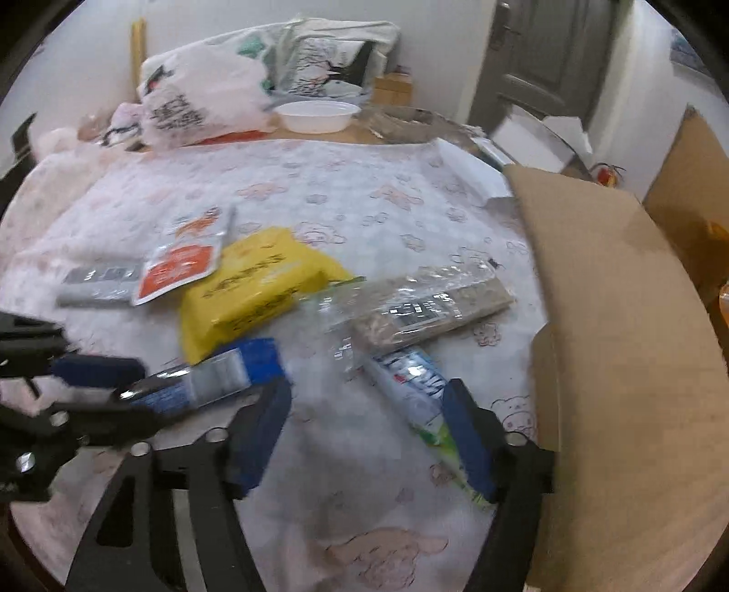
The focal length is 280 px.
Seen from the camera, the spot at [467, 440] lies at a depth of 3.2 inches.
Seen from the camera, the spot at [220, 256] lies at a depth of 6.2 inches.
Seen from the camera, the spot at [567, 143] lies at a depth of 7.8 inches.
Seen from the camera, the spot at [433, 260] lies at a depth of 7.9 inches.
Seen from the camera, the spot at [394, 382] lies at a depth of 5.0 inches.
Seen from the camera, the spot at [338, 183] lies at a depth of 10.2 inches.
